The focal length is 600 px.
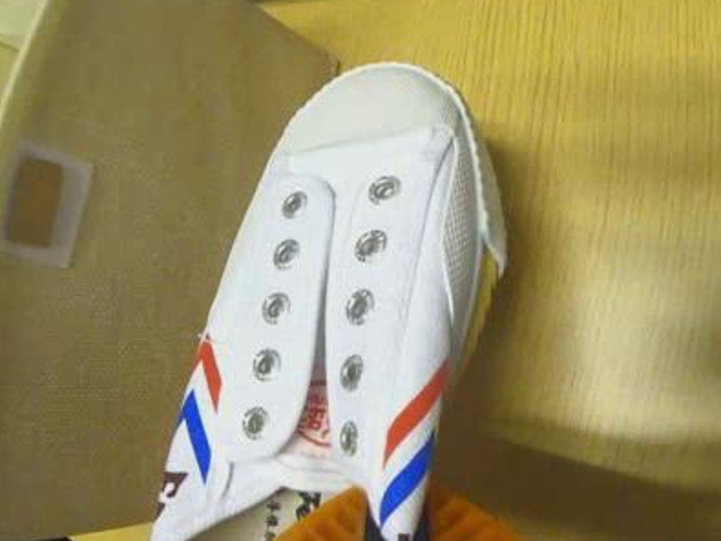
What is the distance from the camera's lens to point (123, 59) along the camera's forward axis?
190mm

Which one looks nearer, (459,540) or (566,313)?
(459,540)

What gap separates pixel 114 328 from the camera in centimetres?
20.4

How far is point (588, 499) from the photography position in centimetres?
21.7

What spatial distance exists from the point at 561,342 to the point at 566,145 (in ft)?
0.316

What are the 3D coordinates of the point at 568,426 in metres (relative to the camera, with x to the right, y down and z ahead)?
(0.084, 0.074, 0.226)

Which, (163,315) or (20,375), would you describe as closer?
(20,375)

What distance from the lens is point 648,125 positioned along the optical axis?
222 millimetres

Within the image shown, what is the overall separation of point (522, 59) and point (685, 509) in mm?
237

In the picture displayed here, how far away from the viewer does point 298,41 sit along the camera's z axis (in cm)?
28.0

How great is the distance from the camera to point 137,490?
0.222m

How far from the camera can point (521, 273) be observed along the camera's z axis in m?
0.247

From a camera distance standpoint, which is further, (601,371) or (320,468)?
(601,371)

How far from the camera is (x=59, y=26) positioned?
0.538 feet

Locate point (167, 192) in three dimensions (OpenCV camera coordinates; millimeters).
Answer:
(-75, -33, 220)

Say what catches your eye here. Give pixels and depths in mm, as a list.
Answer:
- beige fabric storage box (35, 242): 171 mm

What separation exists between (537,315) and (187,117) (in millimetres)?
169
